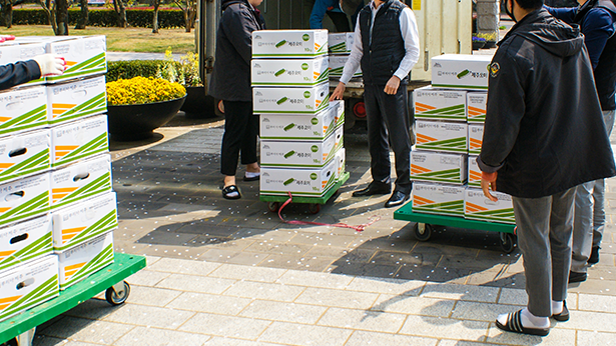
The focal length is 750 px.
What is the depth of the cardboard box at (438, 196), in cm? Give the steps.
Edges: (411, 196), (464, 202)
Physical span ≈ 39.4 cm
Span in pixels = √((464 − 411)² + (202 − 196)²) = 53 px
Depth = focal length × physical span ÷ span in pixels = 750 × 39.4 ÷ 53 = 557.5 cm
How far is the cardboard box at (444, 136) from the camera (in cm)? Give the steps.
Edges: (414, 133), (467, 137)
Physical span ≈ 38.5 cm
Span in pixels = √((467 − 414)² + (137 − 133)²) = 53 px
Depth = focal length × physical span ÷ span in pixels = 750 × 38.5 ÷ 53 = 544.8 cm
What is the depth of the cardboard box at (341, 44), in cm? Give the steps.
Edges: (328, 43), (353, 43)
Physical span ≈ 26.5 cm
Span in pixels = 353 − 328 = 25 px
Depth = focal length × physical span ÷ span in pixels = 750 × 26.5 ÷ 25 = 795.0 cm
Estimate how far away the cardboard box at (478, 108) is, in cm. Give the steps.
Edges: (476, 90), (476, 122)
Physical span ≈ 22.4 cm
Span in pixels = 122 − 90 = 32 px
Depth = focal length × physical span ÷ span in pixels = 750 × 22.4 ÷ 32 = 525.0 cm
